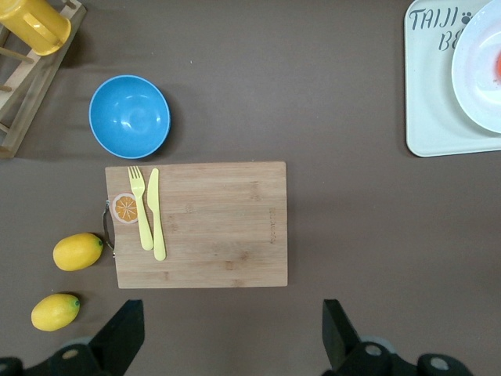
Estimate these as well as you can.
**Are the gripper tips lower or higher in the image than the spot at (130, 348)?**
higher

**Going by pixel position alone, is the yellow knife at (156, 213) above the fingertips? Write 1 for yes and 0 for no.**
1

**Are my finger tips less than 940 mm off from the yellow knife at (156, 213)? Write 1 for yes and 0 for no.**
1

